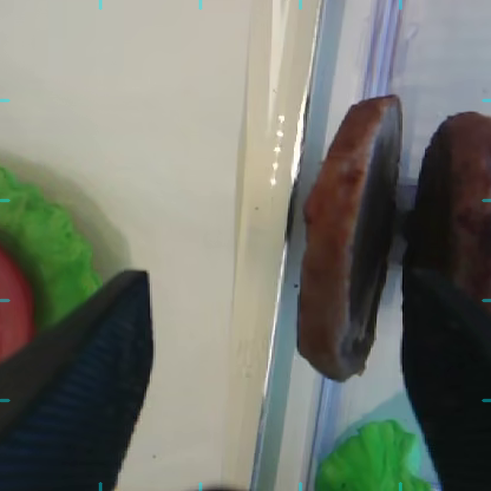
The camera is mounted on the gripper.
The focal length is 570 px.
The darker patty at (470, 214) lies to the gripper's right.
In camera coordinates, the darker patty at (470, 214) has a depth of 14.2 cm.
